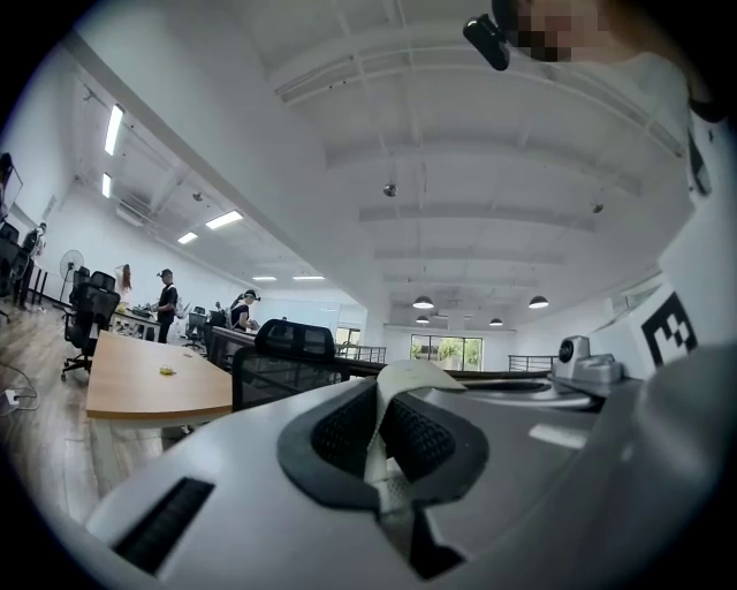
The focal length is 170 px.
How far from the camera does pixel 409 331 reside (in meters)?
6.219

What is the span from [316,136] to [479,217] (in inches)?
123.03

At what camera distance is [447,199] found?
284.2cm

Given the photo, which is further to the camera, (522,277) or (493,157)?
(522,277)

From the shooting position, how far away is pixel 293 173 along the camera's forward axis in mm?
1739

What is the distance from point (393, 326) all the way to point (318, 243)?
4566 millimetres

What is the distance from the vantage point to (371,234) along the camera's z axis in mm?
3998

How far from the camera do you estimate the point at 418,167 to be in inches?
91.60

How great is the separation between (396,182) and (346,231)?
125.5 centimetres

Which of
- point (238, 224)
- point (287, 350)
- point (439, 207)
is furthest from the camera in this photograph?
point (238, 224)

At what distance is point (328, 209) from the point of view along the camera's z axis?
8.365 feet

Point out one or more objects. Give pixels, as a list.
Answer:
- pale bag strap (413, 375)

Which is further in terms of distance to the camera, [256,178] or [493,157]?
[493,157]

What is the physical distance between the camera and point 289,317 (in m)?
5.126

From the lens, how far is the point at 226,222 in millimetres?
2626

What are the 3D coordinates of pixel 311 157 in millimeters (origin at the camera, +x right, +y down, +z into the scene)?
(-800, -1838, 1943)

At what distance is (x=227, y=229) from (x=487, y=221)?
242.97 inches

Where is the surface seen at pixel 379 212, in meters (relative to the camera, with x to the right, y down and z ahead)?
(0.185, -1.654, 3.402)
